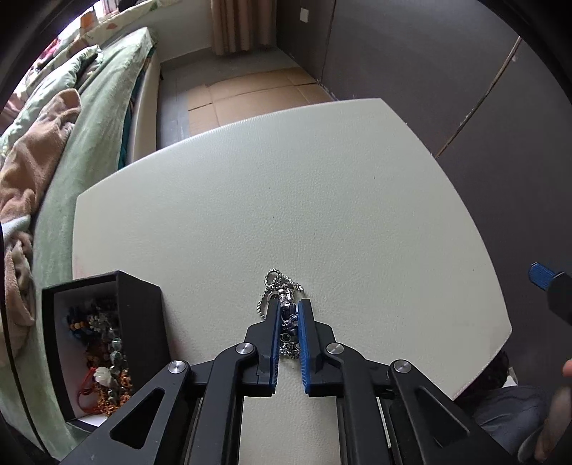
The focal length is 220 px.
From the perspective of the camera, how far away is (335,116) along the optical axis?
0.222 m

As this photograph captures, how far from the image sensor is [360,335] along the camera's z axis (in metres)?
0.152

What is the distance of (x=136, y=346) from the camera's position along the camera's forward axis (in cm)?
9.8

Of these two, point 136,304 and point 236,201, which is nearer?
point 136,304

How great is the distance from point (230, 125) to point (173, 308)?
0.646 feet

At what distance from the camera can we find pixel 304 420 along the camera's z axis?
0.425ft

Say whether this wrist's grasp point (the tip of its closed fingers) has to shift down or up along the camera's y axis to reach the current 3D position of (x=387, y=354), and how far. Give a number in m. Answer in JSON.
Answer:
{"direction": "down", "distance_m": 0.048}

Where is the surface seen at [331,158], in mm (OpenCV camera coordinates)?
(43, -88, 201)

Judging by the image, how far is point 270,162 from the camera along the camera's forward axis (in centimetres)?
19.7

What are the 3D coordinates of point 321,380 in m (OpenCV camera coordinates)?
(0.012, 0.045, 0.066)

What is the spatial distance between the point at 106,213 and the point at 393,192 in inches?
11.66

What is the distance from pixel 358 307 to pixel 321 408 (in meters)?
0.085

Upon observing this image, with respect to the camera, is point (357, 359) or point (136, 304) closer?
point (357, 359)

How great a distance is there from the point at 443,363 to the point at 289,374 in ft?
0.455

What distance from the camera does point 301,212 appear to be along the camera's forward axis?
18.2 cm

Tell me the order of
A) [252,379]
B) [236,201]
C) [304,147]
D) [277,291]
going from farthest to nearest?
1. [304,147]
2. [236,201]
3. [277,291]
4. [252,379]

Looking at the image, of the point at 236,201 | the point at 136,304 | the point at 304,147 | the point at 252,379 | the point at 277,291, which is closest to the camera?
the point at 252,379

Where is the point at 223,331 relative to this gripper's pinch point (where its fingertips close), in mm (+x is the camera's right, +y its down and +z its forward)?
(-47, 27, 20)

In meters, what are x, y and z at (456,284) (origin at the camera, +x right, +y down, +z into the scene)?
(0.162, 0.035, 0.164)

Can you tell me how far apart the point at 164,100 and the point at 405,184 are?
1.276 m

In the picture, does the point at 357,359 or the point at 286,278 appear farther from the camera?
the point at 286,278

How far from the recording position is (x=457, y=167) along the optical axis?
444 millimetres

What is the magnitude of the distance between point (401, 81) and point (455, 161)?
30.8 centimetres

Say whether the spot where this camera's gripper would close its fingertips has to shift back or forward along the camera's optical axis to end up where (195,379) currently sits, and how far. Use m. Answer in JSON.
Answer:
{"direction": "back", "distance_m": 0.067}

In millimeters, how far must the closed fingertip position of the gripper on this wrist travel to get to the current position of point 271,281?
36

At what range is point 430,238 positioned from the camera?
0.178 meters

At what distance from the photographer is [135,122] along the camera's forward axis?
0.454 meters
